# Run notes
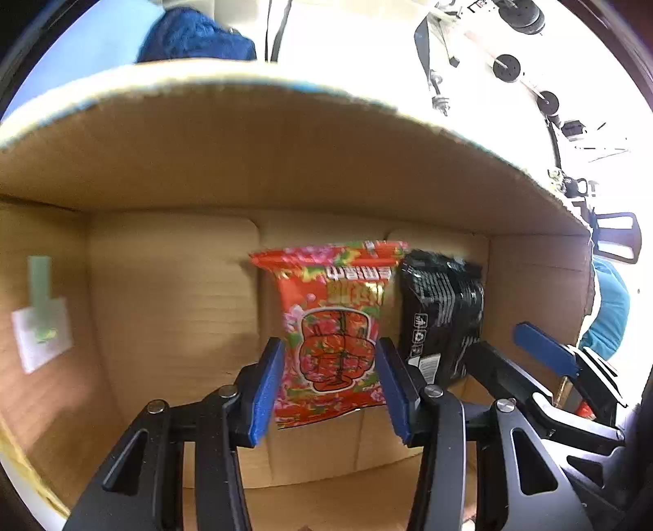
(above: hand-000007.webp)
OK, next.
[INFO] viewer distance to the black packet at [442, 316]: 16.1 centimetres
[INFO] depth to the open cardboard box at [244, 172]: 7.7 centimetres
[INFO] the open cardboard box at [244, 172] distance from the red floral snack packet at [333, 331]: 9.1 centimetres
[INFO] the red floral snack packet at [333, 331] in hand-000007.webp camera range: 13.2 centimetres
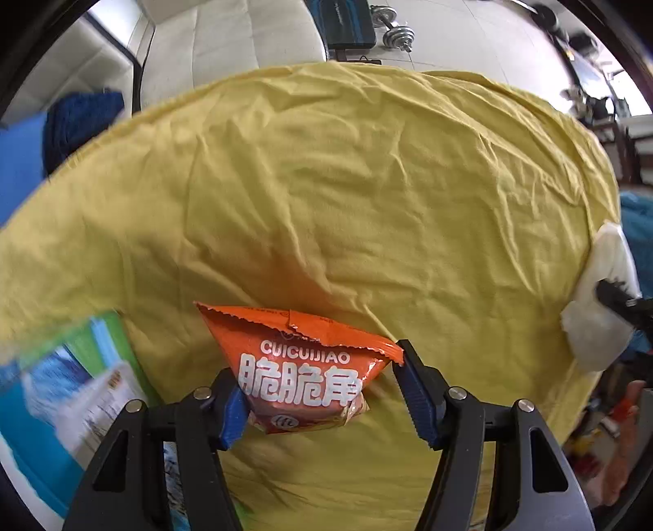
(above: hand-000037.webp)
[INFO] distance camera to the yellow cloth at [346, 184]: 11.2 centimetres
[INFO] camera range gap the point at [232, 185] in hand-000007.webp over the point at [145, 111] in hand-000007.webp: 5.7 centimetres
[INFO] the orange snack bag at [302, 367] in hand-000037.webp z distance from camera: 8.9 centimetres
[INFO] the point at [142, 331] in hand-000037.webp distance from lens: 11.7 centimetres
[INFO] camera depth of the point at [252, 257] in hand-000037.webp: 11.2 centimetres
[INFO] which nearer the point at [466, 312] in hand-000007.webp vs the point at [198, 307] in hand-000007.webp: The point at [198, 307] in hand-000007.webp
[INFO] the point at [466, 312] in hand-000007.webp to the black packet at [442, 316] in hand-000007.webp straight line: 2.2 centimetres
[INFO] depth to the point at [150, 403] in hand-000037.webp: 10.8 centimetres
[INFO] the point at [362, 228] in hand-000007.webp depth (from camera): 15.8 centimetres
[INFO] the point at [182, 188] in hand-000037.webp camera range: 10.5 centimetres
